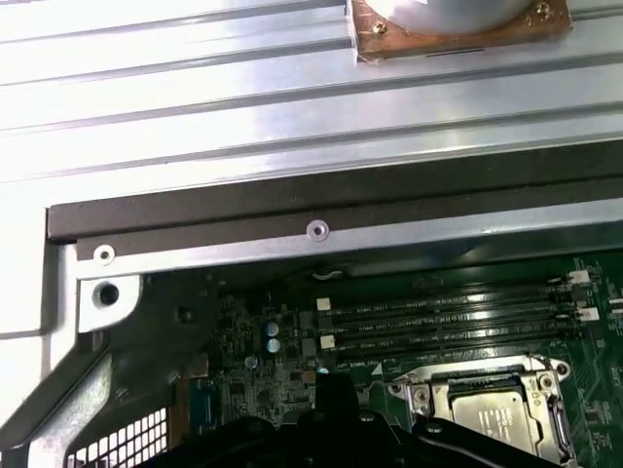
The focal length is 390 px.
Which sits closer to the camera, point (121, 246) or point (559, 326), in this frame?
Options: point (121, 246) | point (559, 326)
point (121, 246)
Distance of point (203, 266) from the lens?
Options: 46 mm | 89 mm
89 mm
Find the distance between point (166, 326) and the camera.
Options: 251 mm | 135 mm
135 mm
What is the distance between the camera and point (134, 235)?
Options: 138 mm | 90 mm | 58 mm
90 mm
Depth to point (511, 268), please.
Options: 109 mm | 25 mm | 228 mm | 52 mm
228 mm
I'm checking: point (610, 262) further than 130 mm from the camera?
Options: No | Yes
Yes
